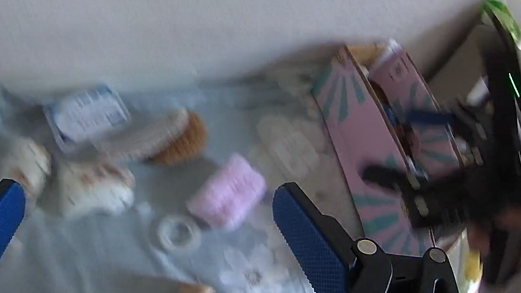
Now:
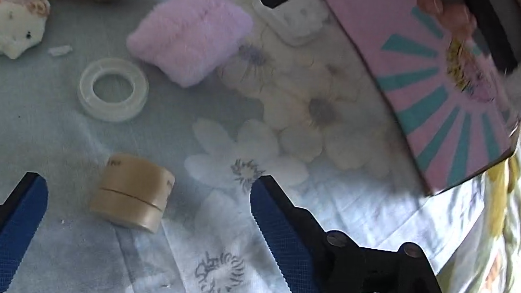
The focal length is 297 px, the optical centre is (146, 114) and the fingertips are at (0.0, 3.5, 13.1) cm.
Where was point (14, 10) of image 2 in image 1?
[113, 187]
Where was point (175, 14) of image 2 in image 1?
[217, 190]
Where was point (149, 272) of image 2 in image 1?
out of view
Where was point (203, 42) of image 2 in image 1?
[234, 210]
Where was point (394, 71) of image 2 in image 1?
[366, 192]
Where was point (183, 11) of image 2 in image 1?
[222, 187]
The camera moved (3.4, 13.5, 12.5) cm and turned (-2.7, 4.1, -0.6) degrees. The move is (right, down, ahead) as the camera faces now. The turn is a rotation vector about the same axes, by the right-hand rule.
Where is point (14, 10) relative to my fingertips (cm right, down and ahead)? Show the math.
Same point in image 1: (113, 187)
Lens distortion: too large to triangulate
Estimated depth ≈ 18.4 cm
Right of the camera ≈ -9.3 cm
Down from the camera ≈ -7.3 cm
From the fingertips = (right, down, depth) − fingertips = (-9.3, -7.3, 18.4) − (0.0, 3.5, 13.1) = (-9.3, -10.8, 5.3) cm
If I closed now, would that point be between the fingertips? no
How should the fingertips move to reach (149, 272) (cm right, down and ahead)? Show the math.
Same point in image 1: out of view, so can't triangulate
Estimated depth ≈ 14.0 cm
Right of the camera ≈ 0.1 cm
Down from the camera ≈ 8.3 cm
From the fingertips = (right, down, depth) − fingertips = (0.1, 8.3, 14.0) − (0.0, 3.5, 13.1) = (0.1, 4.8, 0.9) cm
If I closed now, would that point be between the fingertips? no
